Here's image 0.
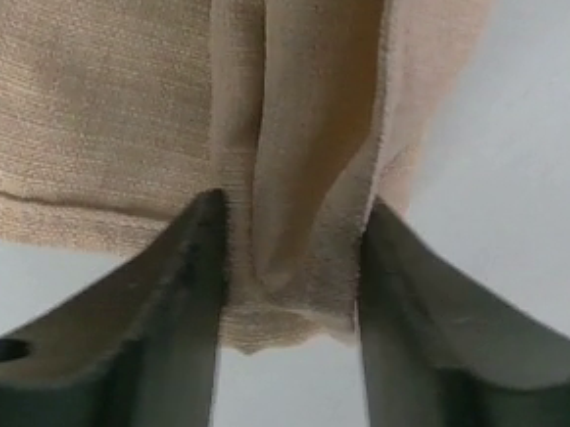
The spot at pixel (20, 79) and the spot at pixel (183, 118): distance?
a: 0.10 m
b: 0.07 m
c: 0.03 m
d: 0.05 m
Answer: c: 0.03 m
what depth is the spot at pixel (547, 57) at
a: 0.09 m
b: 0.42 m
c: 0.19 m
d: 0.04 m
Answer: c: 0.19 m
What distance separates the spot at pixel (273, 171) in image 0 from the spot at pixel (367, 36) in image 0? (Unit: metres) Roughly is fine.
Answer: 0.03 m
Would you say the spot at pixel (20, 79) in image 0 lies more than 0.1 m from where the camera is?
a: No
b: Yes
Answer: b: Yes
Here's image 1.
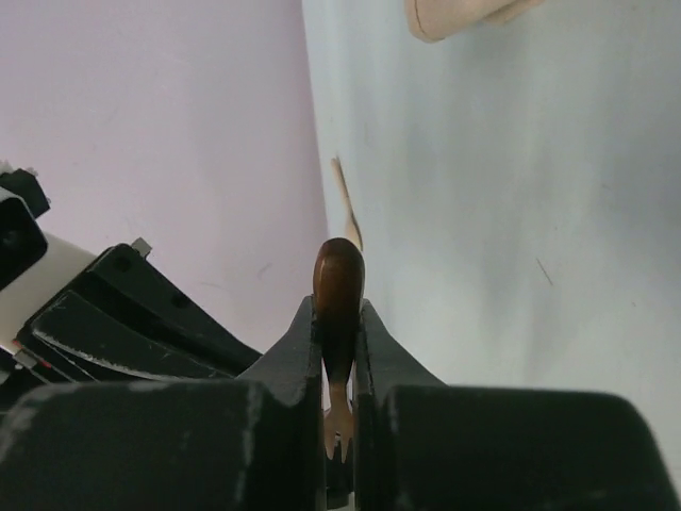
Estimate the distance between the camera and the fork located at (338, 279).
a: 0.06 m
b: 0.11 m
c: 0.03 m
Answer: b: 0.11 m
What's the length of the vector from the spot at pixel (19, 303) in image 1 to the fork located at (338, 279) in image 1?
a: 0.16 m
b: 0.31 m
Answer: a: 0.16 m
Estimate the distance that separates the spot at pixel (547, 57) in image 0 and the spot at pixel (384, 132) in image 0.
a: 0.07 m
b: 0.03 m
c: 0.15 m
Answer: a: 0.07 m
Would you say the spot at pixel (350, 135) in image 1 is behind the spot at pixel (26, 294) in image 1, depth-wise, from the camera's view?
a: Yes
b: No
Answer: a: Yes
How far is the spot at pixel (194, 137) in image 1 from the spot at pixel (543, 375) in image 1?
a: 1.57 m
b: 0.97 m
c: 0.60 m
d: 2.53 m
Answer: c: 0.60 m
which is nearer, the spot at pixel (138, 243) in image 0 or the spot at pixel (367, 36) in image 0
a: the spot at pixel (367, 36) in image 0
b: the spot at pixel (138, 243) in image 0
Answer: a: the spot at pixel (367, 36) in image 0
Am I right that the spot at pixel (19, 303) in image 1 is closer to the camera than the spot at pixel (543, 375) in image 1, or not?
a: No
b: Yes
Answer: b: Yes
